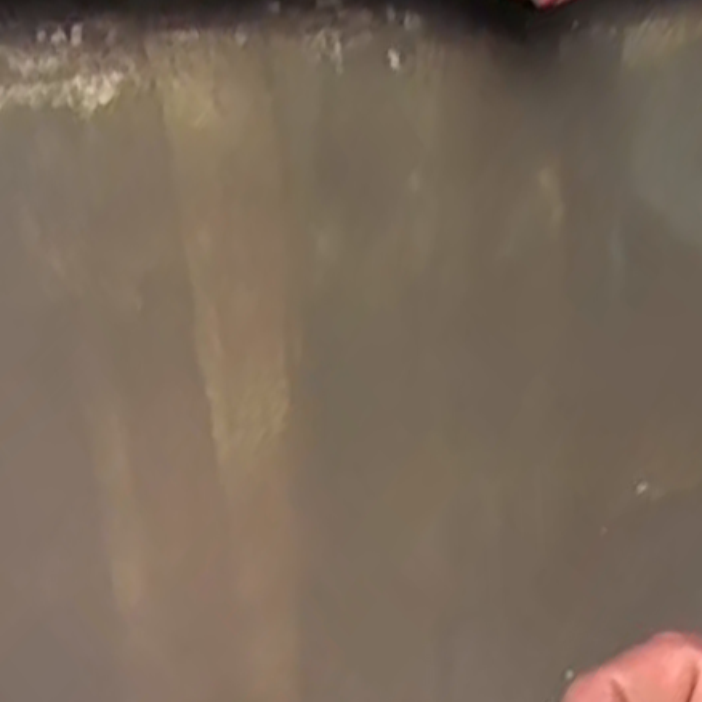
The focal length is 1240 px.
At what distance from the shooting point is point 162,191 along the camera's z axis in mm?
655

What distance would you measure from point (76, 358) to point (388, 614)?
0.822 ft

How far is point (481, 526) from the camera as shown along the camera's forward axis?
76.1 cm

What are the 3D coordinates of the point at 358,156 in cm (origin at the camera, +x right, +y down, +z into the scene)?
(0.4, -10.2, 66.4)

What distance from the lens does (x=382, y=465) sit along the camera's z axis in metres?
0.735

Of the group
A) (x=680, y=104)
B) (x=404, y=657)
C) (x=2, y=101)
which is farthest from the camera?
(x=404, y=657)

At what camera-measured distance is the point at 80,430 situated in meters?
0.683

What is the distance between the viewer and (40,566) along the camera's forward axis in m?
0.714

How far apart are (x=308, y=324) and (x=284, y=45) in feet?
0.487

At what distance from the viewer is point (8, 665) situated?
73.4 centimetres

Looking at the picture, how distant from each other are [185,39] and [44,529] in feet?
0.923

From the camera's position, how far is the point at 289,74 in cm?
64.5

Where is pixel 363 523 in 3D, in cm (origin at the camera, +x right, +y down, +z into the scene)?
(0.7, 10.4, 74.4)

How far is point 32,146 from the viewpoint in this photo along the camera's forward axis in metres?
0.635

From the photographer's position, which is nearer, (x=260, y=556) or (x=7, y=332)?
(x=7, y=332)

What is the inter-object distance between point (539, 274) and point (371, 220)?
104mm

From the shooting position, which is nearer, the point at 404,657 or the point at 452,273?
the point at 452,273

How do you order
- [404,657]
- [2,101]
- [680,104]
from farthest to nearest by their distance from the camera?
[404,657], [680,104], [2,101]

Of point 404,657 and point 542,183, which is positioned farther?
point 404,657

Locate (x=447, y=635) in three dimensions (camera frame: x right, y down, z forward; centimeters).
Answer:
(6.1, 18.0, 77.7)

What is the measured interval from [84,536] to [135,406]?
3.40 inches

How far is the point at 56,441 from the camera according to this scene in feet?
2.244

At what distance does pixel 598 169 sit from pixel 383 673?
1.110 feet
